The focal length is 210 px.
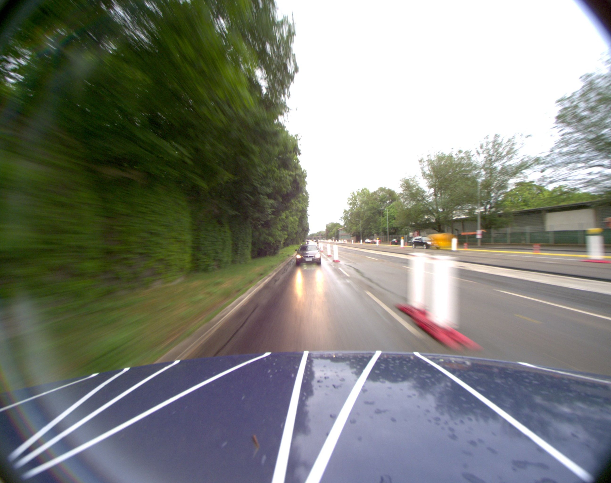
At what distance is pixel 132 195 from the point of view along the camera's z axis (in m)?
6.77

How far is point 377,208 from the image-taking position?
78.7m

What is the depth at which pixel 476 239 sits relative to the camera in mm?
34627

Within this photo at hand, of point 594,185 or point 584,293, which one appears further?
point 594,185

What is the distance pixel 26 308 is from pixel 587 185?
33.5 meters

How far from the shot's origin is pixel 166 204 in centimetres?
782

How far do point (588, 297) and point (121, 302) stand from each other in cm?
1308

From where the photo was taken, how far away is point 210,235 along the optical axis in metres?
11.9

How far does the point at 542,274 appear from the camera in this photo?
8.78 m

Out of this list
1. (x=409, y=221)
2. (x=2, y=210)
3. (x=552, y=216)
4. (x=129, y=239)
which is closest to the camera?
(x=2, y=210)

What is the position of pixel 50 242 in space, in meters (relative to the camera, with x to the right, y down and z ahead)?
(-4.80, -0.04, 4.01)

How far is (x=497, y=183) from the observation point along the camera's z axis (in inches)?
1078

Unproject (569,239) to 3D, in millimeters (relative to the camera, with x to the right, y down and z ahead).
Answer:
(27190, -447, 22226)

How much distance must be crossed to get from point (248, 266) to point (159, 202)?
755 centimetres

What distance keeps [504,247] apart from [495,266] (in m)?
22.3

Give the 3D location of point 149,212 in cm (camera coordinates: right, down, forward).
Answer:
(-529, -105, 722)

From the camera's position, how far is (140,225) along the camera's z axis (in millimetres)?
6891

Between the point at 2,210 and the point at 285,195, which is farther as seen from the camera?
the point at 285,195

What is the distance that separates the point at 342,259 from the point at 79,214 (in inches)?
706

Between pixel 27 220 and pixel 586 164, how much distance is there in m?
36.2

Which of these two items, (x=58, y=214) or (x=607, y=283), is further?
(x=607, y=283)

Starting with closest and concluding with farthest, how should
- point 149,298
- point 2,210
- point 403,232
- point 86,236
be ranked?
1. point 2,210
2. point 86,236
3. point 149,298
4. point 403,232

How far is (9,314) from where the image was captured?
3448 millimetres
